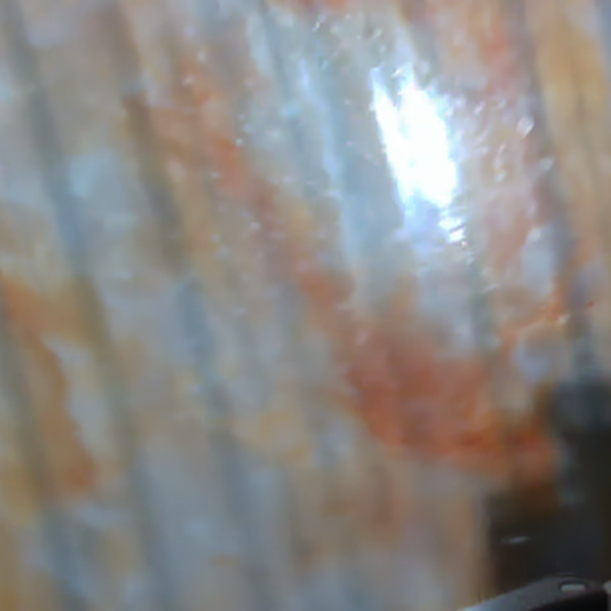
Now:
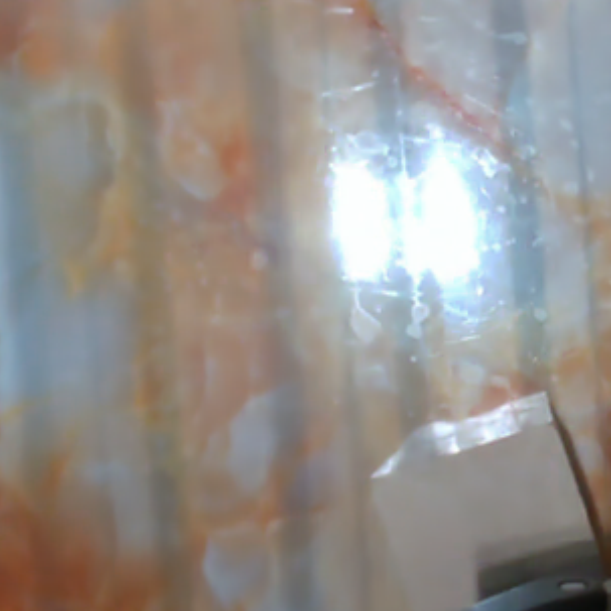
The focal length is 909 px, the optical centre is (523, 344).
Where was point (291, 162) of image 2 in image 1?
[537, 44]
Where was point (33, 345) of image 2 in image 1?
[369, 212]
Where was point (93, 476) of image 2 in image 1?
[429, 302]
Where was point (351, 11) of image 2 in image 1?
out of view
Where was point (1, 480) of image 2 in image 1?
[362, 316]
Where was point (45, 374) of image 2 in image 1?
[381, 232]
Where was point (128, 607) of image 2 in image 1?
[470, 392]
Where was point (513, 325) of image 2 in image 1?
out of view
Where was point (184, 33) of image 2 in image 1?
out of view
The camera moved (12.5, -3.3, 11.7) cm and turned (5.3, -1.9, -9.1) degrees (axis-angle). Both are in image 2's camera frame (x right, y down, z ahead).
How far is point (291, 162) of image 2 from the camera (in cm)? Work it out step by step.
In image 1: (537, 44)
Lens distortion: small
With the camera's turn undone = (537, 44) rotated by (-5.3, 1.9, 9.1) degrees = (606, 142)
Shift in x = 606 - 291 = 315 px
Pixels from centre = 606 - 523 = 83 px
Depth = (focal length · move right - pixels from centre · move ahead) / shift = (909 · 12.5 - 83 · 11.7) / 315 = (11362.5 - 971.1) / 315 = 10391.4 / 315 = 33.0 cm
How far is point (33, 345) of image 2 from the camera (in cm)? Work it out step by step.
In image 1: (369, 212)
Lens distortion: small
With the camera's turn undone = (369, 212) rotated by (-5.3, 1.9, 9.1) degrees = (417, 277)
Shift in x = 417 - 33 = 384 px
Pixels from centre = 417 - 523 = -106 px
Depth = (focal length · move right - pixels from centre · move ahead) / shift = (909 · 12.5 - (-106) · 11.7) / 384 = (11362.5 - (-1240.2)) / 384 = 12602.7 / 384 = 32.8 cm
